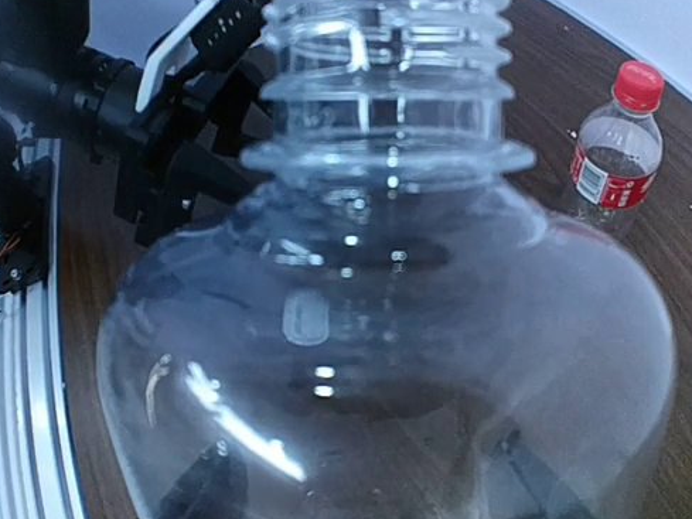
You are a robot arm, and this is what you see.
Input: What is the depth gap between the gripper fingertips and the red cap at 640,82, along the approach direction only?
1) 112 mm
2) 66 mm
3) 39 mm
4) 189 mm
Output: 4
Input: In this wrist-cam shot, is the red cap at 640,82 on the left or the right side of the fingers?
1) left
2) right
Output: 2
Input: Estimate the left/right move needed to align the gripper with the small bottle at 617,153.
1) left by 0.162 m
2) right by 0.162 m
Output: 2
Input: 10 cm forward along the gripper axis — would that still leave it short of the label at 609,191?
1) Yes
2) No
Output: 1
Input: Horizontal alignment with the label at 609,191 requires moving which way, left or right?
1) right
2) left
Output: 1
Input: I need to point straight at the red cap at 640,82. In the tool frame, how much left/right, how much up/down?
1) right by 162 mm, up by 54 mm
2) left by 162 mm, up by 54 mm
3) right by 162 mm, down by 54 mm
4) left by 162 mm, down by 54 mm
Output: 1
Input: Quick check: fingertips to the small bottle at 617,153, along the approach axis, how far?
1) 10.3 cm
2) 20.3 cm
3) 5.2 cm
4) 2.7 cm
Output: 2
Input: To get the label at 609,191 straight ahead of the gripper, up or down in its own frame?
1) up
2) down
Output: 2
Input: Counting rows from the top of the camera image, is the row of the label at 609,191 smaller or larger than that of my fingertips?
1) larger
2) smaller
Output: 2
